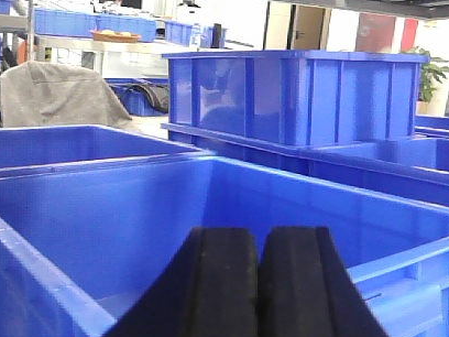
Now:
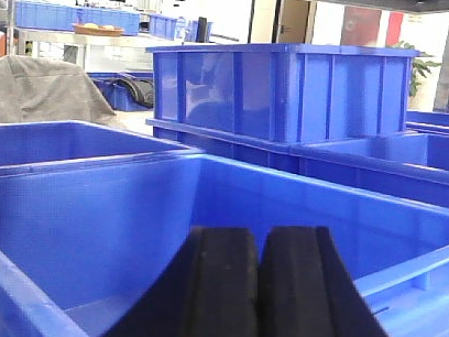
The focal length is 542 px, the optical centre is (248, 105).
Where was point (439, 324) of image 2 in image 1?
[429, 311]
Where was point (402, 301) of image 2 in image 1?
[394, 289]
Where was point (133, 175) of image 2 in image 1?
[148, 176]
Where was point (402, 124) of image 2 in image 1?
[411, 129]
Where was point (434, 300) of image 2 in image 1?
[424, 288]
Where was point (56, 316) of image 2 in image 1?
[79, 295]
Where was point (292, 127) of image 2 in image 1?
[301, 130]
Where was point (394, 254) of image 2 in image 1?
[395, 251]
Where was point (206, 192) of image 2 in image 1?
[217, 192]
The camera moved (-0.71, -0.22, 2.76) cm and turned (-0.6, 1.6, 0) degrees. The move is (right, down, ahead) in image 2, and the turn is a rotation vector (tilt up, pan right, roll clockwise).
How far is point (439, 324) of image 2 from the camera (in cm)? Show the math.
Same point in image 1: (429, 311)
Lens distortion: small
Without the rotation = (429, 311) rotated by (0.6, -1.6, 0) degrees = (412, 303)
Disparity in x = 412 - 439 = -27 px
Pixels from centre = 412 - 248 = 164 px
Depth = (focal length · move right - pixels from centre · move ahead) / disparity = (542 · (-0.71) - 164 · 2.76) / (-27) = (-384.82 - 452.64) / (-27) = -837.46 / (-27) = 31.0 cm
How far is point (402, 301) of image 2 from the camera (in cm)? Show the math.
Same point in image 1: (394, 289)
Lens distortion: small
Without the rotation = (394, 289) rotated by (0.6, -1.6, 0) degrees = (377, 281)
Disparity in x = 377 - 402 = -25 px
Pixels from centre = 377 - 248 = 129 px
Depth = (focal length · move right - pixels from centre · move ahead) / disparity = (542 · (-0.71) - 129 · 2.76) / (-25) = (-384.82 - 356.04) / (-25) = -740.86 / (-25) = 29.6 cm
